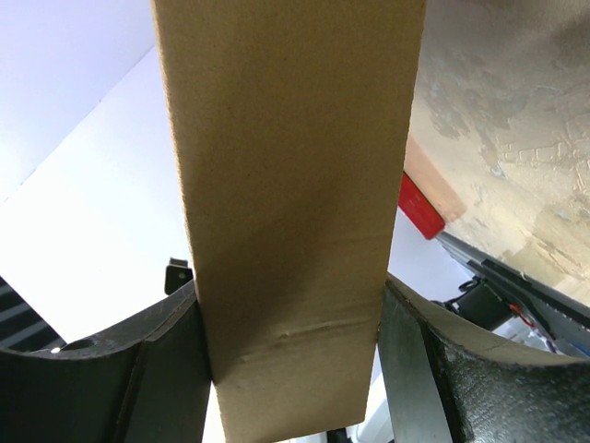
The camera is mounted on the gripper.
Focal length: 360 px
Tell me the distance between the camera and the point at column 227, row 394. Answer in a sentence.

The camera is 123 mm from the point at column 227, row 394.

What's the camera depth reading for the point at column 467, row 349? Tell me briefly.

Estimated at 63 mm.

What's the depth to the point at column 380, row 88? Tell me briefly.

88 mm or so.

Give an estimate of the distance between the point at column 184, row 173 and the point at column 227, row 394. Tell me briefly.

My estimate is 79 mm.

how far apart the point at column 467, row 349 and the point at column 122, row 108
Tell me briefly.

About 958 mm, straight-line.

How much distance lies between the point at column 257, row 103 and the point at column 380, row 88, point to point? Tell me briefly.

They're about 30 mm apart.

Estimate depth: the point at column 184, row 173. Tell me briefly.

Approximately 88 mm.

